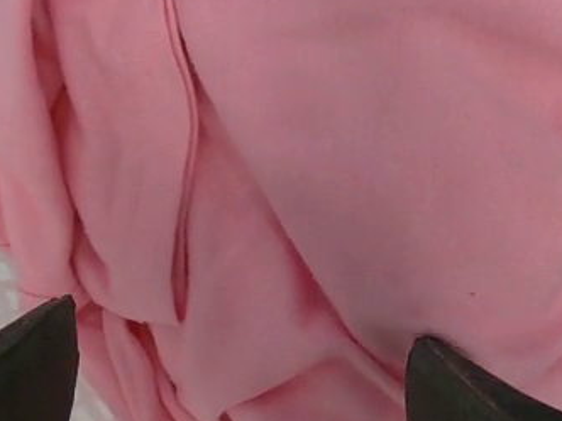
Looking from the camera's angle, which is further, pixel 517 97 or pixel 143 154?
pixel 143 154

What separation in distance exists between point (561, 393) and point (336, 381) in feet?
0.173

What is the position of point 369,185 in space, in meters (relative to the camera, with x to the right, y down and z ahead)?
(0.019, -0.005, 0.162)

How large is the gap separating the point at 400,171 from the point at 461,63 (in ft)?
0.087

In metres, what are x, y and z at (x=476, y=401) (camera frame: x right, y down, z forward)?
(0.028, 0.028, 0.105)

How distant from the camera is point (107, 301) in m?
0.204

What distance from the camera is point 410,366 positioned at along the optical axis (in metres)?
0.140

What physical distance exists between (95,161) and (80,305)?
0.149 feet

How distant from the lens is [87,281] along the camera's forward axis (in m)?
0.206

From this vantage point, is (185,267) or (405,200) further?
(185,267)

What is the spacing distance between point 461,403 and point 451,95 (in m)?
0.077

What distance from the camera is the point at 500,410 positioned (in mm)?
101

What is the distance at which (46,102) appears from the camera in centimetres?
20.6

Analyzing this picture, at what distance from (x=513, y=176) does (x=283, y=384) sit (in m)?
0.073

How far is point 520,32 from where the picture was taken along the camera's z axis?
16.2 cm

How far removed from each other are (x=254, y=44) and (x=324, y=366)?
0.254ft

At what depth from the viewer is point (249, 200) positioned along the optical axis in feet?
0.599

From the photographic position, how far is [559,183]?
6.36 inches

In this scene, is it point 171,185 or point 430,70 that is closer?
point 430,70

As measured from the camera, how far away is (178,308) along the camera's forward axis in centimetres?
19.5

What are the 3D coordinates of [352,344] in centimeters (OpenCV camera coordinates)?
(1.7, 3.1, 17.1)
